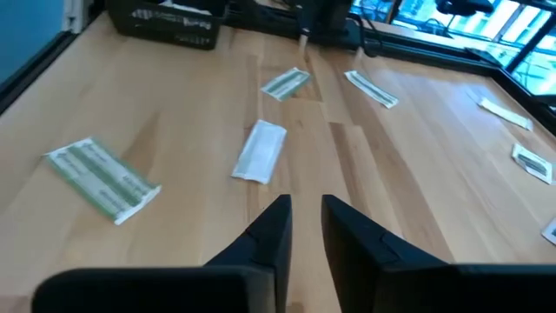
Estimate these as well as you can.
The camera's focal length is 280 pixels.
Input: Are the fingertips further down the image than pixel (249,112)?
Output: Yes.
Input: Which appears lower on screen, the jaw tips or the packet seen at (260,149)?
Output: The jaw tips are lower in the picture.
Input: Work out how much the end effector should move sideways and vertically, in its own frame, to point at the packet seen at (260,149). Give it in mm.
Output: Shift 35mm left and 39mm down.
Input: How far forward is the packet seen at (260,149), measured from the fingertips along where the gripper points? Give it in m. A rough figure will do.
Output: Roughly 0.18m ahead of the tips.
